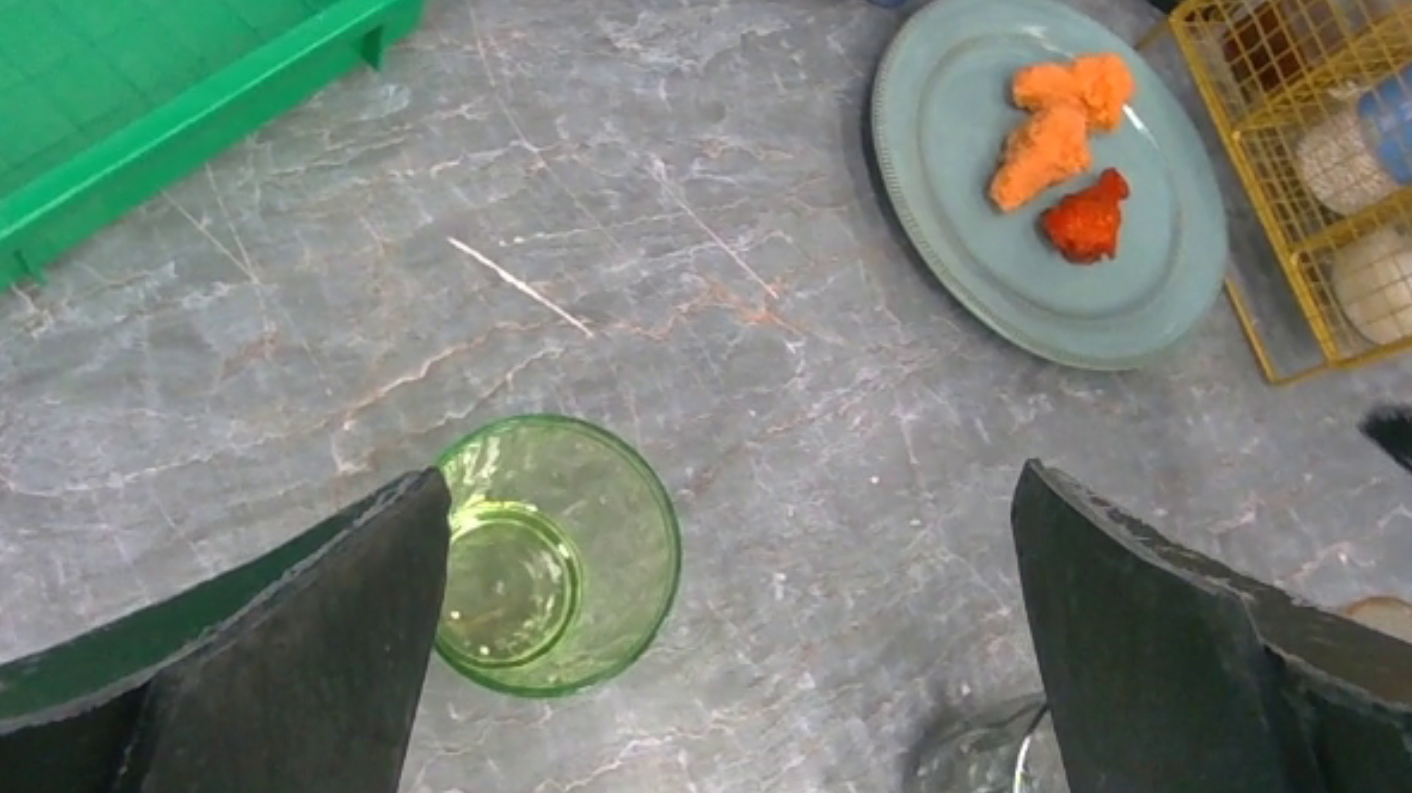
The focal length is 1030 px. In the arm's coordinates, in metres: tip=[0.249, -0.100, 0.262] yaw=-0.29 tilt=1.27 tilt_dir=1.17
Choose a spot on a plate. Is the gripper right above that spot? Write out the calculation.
Plate: at (944, 144)
Going straight down, the gripper lands at: (486, 656)
Gap right in the picture ≈ 0.205 m
Gap up in the picture ≈ 0.257 m
Picture right, in the arm's axes = (cos(yaw), sin(yaw)) = (cos(-0.29), sin(-0.29)) = (0.958, -0.286)
Picture up, in the arm's axes = (-sin(yaw), cos(yaw)) = (0.286, 0.958)
Move = gap right * picture right + gap up * picture up = 0.205 * (0.958, -0.286) + 0.257 * (0.286, 0.958) = (0.270, 0.188) m
Target = tip + move = (0.249, -0.100) + (0.270, 0.188) = (0.519, 0.088) m
Distance to move = sqrt(0.270^2 + 0.188^2) = 0.329 m
Lined up (within 0.02 m)? 0.329 >= 0.02, so no
